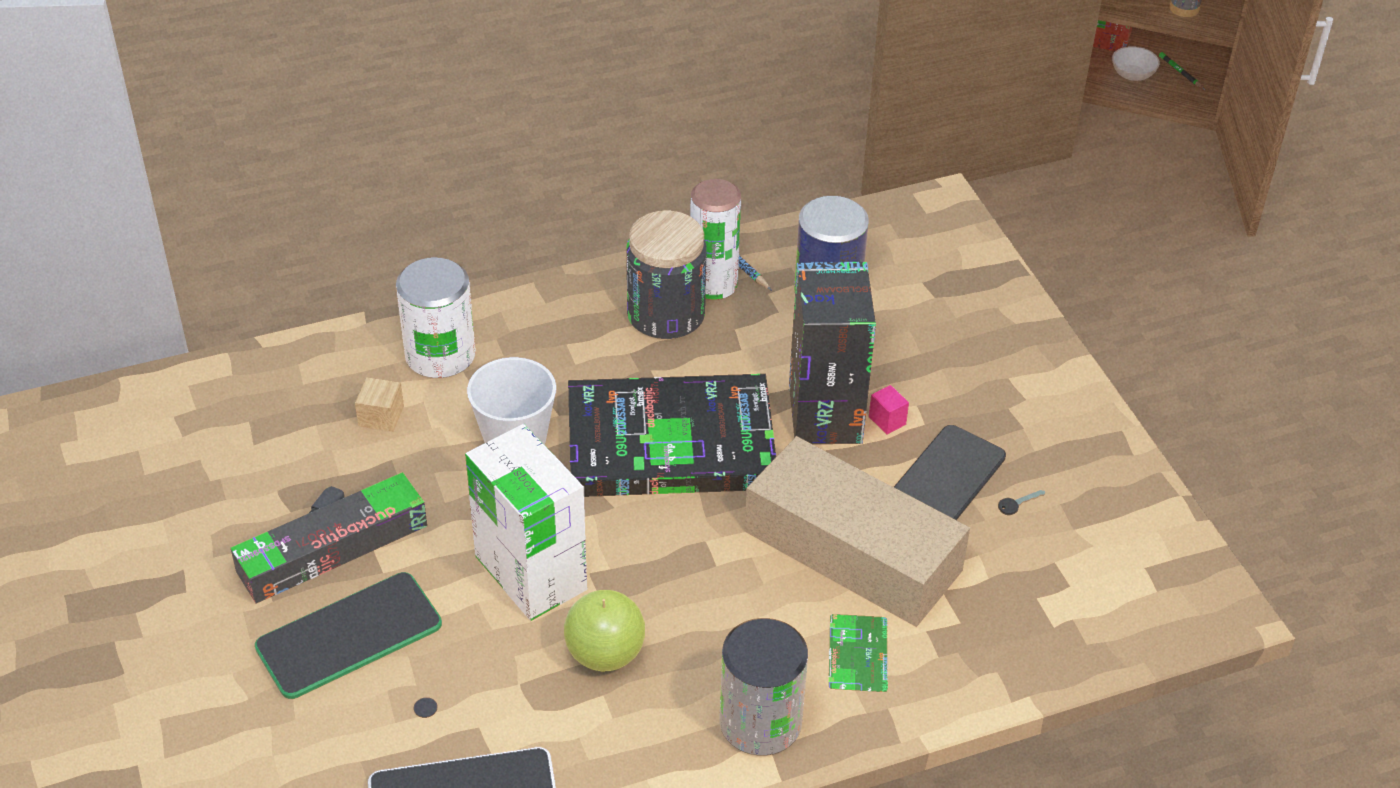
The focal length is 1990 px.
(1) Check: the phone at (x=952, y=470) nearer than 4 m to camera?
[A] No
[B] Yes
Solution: [B] Yes
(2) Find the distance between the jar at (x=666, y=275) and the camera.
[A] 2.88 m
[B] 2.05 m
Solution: [B] 2.05 m
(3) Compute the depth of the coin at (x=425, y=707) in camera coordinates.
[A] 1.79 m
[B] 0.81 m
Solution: [A] 1.79 m
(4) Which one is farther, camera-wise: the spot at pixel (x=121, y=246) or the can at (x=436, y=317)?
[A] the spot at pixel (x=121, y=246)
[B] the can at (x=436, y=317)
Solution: [A] the spot at pixel (x=121, y=246)
